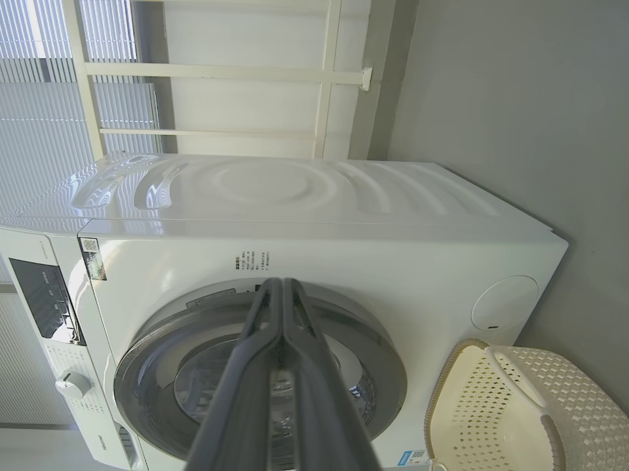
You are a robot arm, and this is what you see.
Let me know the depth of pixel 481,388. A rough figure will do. 56 centimetres.
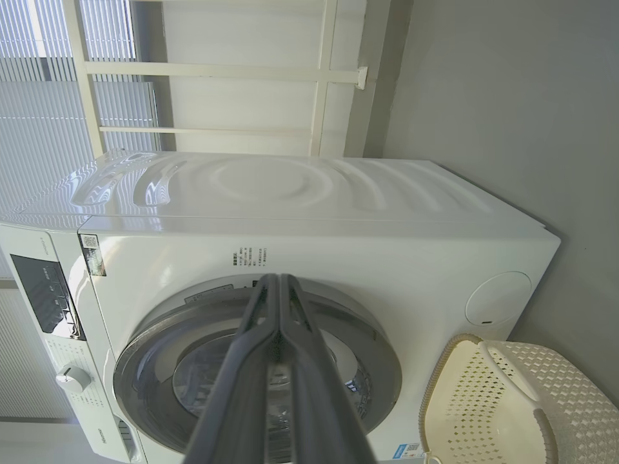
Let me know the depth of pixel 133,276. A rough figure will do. 40 centimetres.
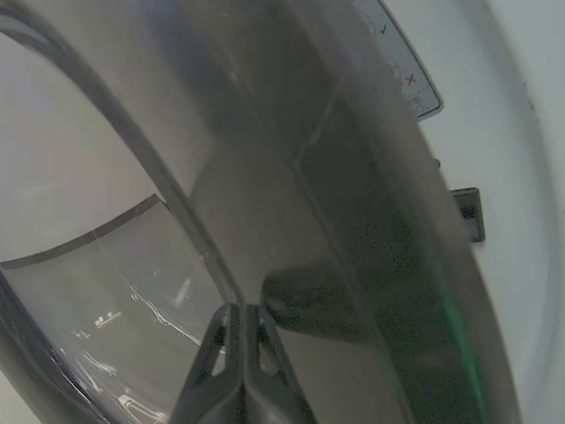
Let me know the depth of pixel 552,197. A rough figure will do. 12 centimetres.
